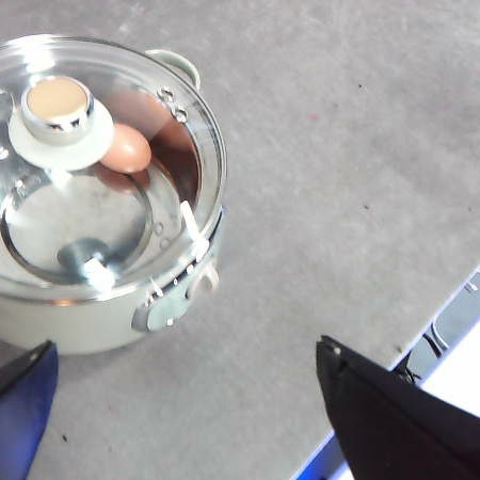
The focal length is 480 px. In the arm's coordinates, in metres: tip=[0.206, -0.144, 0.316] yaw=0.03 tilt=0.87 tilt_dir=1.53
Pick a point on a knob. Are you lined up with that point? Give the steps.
Knob: at (59, 107)
Spot straight below the gripper: (154, 469)
Offset right in the image ≈ -0.072 m
Offset up in the image ≈ 0.193 m
Image right, in the arm's axes = (cos(yaw), sin(yaw)) = (cos(0.03), sin(0.03)) = (1.000, 0.030)
Image up, in the arm's axes = (-sin(yaw), cos(yaw)) = (-0.030, 1.000)
Move = offset right × image right + offset up × image up = -0.072 × (1.000, 0.030) + 0.193 × (-0.030, 1.000) = (-0.078, 0.191) m
Goal = tip + move = (0.206, -0.144) + (-0.078, 0.191) = (0.128, 0.047) m
Distance to move = √((-0.078)² + 0.191²) = 0.206 m
Lined up (within 0.02 m)? 0.206 ≥ 0.02, so no
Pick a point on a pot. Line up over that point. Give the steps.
Pot: at (67, 321)
Spot straight below the gripper: (154, 469)
Offset right in the image ≈ -0.066 m
Offset up in the image ≈ 0.083 m
Image right, in the arm's axes = (cos(yaw), sin(yaw)) = (cos(0.03), sin(0.03)) = (1.000, 0.030)
Image up, in the arm's axes = (-sin(yaw), cos(yaw)) = (-0.030, 1.000)
Move = offset right × image right + offset up × image up = -0.066 × (1.000, 0.030) + 0.083 × (-0.030, 1.000) = (-0.068, 0.081) m
Goal = tip + move = (0.206, -0.144) + (-0.068, 0.081) = (0.138, -0.063) m
Distance to move = √((-0.068)² + 0.081²) = 0.106 m
Already lined up (within 0.02 m)? 0.106 ≥ 0.02, so no
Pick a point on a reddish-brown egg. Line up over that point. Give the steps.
Reddish-brown egg: at (127, 147)
Spot straight below the gripper: (154, 469)
Offset right in the image ≈ -0.036 m
Offset up in the image ≈ 0.264 m
Image right, in the arm's axes = (cos(yaw), sin(yaw)) = (cos(0.03), sin(0.03)) = (1.000, 0.030)
Image up, in the arm's axes = (-sin(yaw), cos(yaw)) = (-0.030, 1.000)
Move = offset right × image right + offset up × image up = -0.036 × (1.000, 0.030) + 0.264 × (-0.030, 1.000) = (-0.044, 0.263) m
Goal = tip + move = (0.206, -0.144) + (-0.044, 0.263) = (0.162, 0.119) m
Distance to move = √((-0.044)² + 0.263²) = 0.267 m
Already lined up (within 0.02 m)? 0.267 ≥ 0.02, so no
